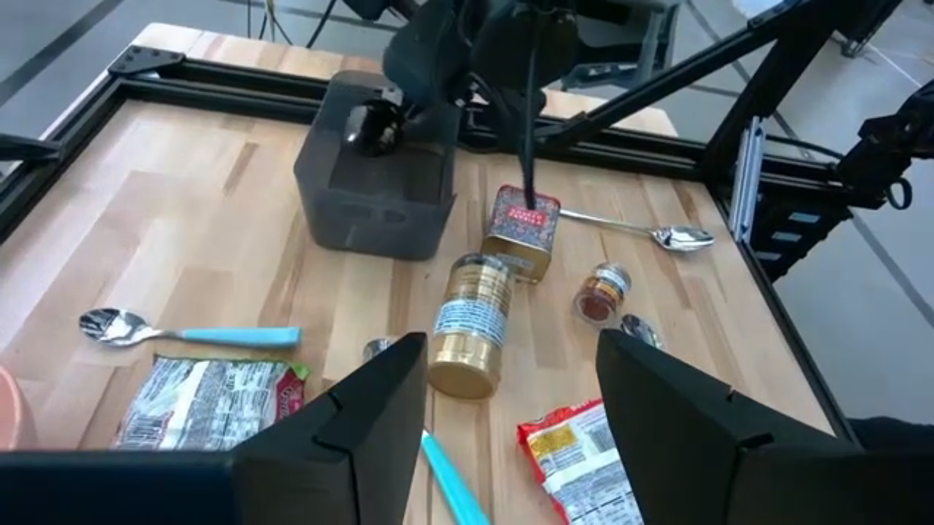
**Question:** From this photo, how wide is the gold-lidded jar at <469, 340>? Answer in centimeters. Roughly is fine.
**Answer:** 5 centimeters wide.

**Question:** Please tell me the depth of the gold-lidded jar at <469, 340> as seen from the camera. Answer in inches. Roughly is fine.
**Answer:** Approximately 14 inches.

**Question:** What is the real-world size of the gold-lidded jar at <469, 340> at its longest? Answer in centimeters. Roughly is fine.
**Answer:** Somewhere around 12 centimeters.

